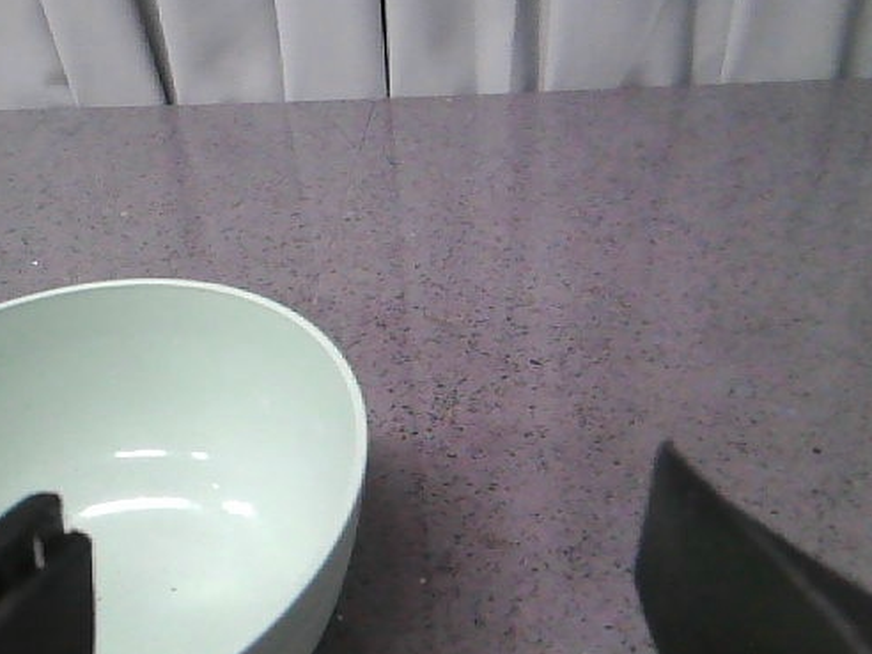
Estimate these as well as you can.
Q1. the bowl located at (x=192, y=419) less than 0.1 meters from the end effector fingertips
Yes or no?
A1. no

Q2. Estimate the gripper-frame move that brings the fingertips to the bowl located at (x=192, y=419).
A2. 0.067 meters left; 0.099 meters down; 0.225 meters forward

